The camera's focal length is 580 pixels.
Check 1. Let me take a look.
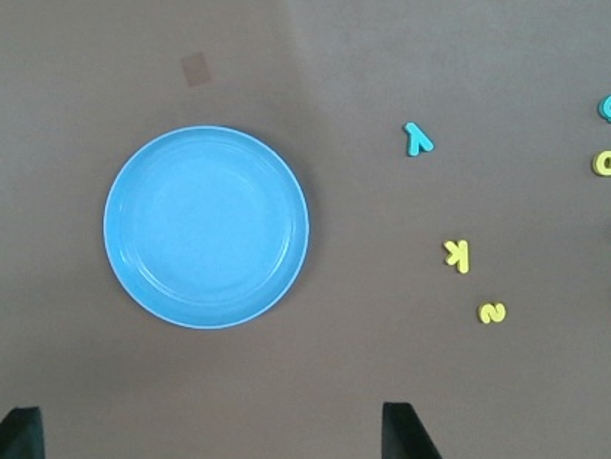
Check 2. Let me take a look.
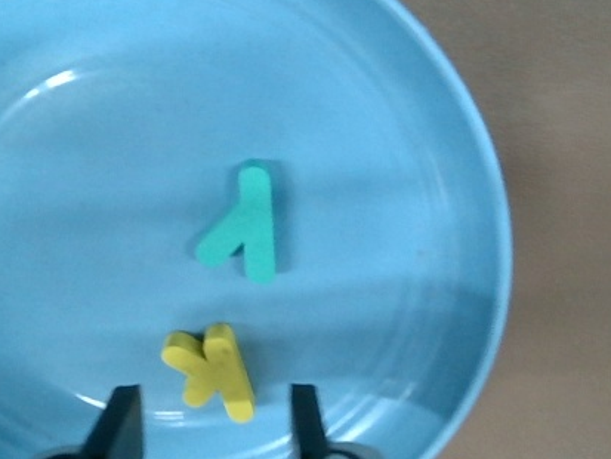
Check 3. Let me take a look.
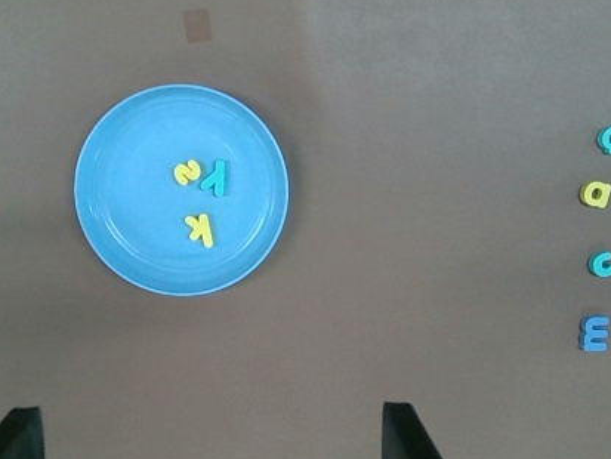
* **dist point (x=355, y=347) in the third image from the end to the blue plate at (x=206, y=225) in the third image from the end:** 198 mm
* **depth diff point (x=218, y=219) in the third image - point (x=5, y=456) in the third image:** 426 mm
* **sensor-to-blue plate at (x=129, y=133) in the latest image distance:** 520 mm
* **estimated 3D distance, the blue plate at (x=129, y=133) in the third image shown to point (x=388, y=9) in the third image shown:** 268 mm
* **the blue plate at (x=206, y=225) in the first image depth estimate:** 566 mm
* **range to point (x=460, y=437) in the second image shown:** 203 mm
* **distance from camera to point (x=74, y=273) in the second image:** 167 mm
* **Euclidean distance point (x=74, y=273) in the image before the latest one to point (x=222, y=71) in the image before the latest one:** 75 mm
